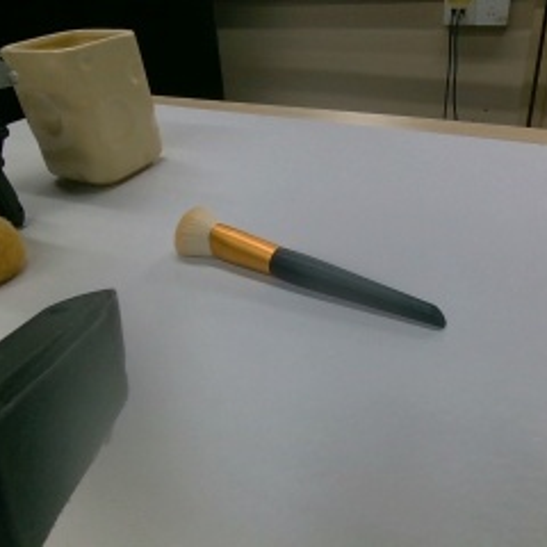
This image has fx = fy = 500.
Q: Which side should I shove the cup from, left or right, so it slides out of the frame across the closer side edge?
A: right
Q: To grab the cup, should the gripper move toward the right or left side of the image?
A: left
